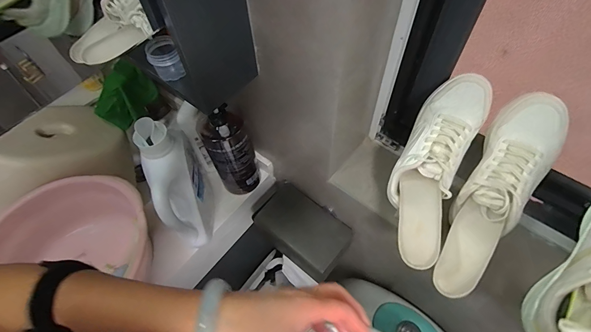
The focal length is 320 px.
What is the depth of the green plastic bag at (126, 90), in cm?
82.2
